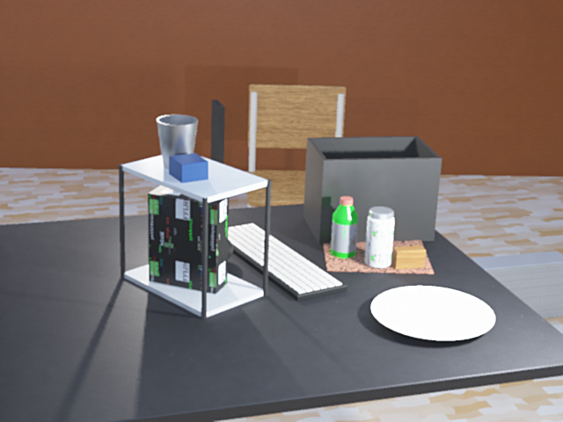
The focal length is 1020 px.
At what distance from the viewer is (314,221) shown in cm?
260.6

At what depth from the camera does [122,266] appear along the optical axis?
2.312 meters

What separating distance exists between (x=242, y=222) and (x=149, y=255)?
1.525 ft

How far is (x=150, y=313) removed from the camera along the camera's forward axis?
2.156 m

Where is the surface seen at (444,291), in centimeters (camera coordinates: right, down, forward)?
(36.2, 17.9, 227.1)

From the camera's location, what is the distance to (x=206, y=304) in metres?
2.130

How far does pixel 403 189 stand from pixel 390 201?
0.147ft

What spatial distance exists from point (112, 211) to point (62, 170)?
75.0 centimetres

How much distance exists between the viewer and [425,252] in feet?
7.948

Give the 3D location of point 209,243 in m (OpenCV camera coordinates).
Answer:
(-0.154, 0.071, 2.196)

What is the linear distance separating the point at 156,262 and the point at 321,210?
1.557 feet

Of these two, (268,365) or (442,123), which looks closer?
(268,365)

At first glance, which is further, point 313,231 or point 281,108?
point 281,108

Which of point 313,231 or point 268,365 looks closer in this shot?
point 268,365

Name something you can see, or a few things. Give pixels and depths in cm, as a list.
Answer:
- keyboard (282, 264): 238.8 cm
- cup (176, 135): 217.9 cm

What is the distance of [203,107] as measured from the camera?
5.894m

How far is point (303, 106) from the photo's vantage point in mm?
4478

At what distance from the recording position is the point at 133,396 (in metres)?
1.835
